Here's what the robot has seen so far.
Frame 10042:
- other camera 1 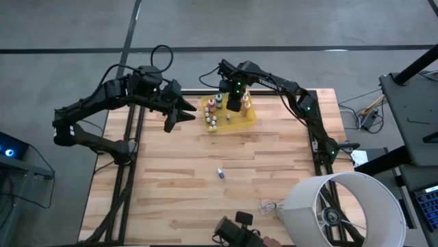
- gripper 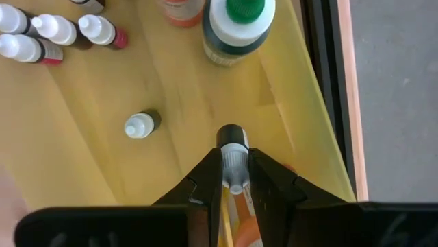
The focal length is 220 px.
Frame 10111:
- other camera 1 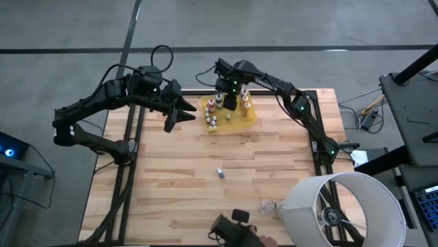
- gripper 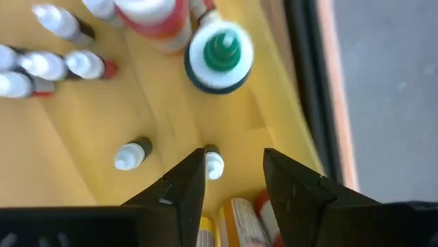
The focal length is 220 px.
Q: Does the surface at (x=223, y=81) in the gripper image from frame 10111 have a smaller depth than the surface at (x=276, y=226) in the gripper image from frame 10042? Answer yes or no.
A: No.
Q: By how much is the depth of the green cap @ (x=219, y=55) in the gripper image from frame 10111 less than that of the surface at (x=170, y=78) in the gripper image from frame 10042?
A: 0.099 metres.
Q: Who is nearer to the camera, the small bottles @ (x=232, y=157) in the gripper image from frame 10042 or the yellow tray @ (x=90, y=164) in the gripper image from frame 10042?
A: The small bottles.
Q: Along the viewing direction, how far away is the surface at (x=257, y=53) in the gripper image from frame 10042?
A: 0.189 metres.
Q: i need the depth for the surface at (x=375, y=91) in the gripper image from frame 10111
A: 1.075 metres.
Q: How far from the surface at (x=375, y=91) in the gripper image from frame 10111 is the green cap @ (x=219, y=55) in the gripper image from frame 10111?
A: 1.255 metres.
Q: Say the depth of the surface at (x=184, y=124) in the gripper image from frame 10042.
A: 0.196 metres.
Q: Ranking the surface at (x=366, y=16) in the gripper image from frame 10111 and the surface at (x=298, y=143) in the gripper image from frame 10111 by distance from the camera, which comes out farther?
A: The surface at (x=366, y=16) in the gripper image from frame 10111.
